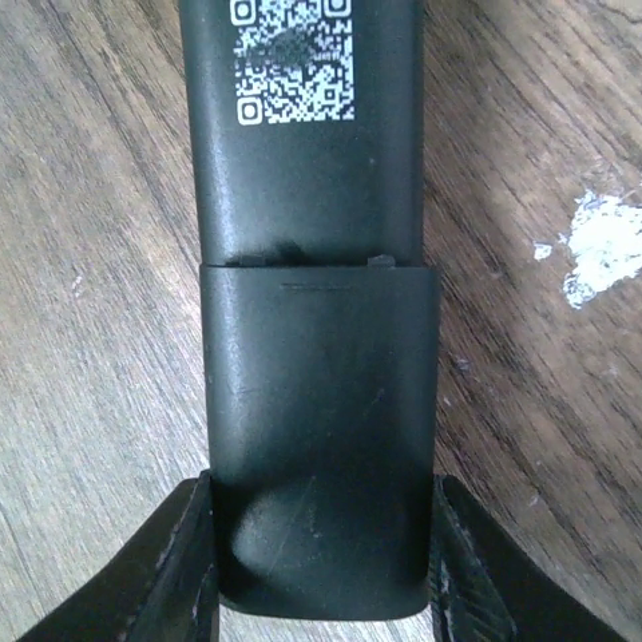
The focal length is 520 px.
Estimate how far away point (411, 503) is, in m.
0.086
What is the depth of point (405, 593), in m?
0.088
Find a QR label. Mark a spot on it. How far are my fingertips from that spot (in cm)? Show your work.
Where the fingertips would meet: at (345, 509), depth: about 9.5 cm
QR label: at (293, 43), depth: about 7.8 cm
Forward = object depth - fingertip depth = 7.8 - 9.5 = -1.7 cm
Right of the fingertips: about -0.8 cm
Down from the fingertips: about -7.6 cm
Straight-line distance = sqrt(forward^2 + right^2 + down^2) = sqrt((-1.7)^2 + (-0.8)^2 + (-7.6)^2) = 7.8 cm
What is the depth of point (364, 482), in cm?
8.4
